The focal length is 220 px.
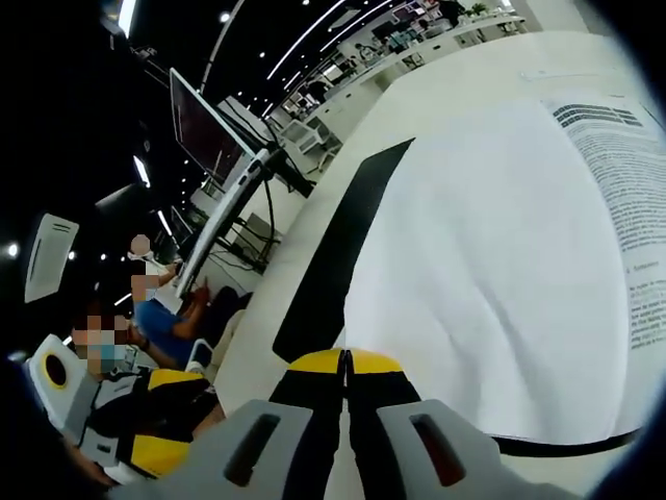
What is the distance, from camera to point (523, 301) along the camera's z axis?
0.273ft

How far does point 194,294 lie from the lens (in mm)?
1226

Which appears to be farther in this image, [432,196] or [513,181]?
[432,196]

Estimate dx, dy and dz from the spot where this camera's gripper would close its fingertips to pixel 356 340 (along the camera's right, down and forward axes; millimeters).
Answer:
(7, 0, 26)

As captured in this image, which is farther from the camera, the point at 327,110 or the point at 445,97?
the point at 327,110

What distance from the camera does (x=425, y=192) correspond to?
19.3 centimetres

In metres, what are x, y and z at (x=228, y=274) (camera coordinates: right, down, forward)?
(-0.840, 0.146, 1.474)

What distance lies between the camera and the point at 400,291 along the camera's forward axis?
0.153m

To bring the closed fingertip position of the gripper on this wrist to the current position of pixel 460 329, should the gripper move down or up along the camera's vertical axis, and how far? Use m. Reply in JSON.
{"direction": "up", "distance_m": 0.020}

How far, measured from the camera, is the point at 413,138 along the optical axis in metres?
0.277

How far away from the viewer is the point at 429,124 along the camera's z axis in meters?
0.271

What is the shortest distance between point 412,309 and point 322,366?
0.077 metres

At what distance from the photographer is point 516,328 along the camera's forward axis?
0.080m

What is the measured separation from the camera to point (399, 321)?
5.47 inches

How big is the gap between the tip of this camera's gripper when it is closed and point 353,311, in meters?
0.047

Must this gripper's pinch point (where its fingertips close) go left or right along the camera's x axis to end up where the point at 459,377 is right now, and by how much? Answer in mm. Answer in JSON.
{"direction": "right", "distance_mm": 57}

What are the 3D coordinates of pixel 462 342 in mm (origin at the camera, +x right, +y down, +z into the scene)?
(66, 47, 100)

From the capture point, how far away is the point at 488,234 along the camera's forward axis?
0.399 feet

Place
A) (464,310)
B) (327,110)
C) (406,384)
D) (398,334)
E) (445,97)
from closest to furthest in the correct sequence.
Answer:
(406,384) → (464,310) → (398,334) → (445,97) → (327,110)

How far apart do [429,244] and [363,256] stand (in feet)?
0.207

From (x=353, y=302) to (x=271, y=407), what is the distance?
126 millimetres

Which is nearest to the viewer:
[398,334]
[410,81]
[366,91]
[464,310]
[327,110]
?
[464,310]

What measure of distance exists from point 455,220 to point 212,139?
0.402 m

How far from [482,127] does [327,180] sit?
309mm

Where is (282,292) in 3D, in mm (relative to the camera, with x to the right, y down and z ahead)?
(-79, 50, 285)

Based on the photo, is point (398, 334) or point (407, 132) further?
point (407, 132)

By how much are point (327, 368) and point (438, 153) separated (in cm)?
23.5
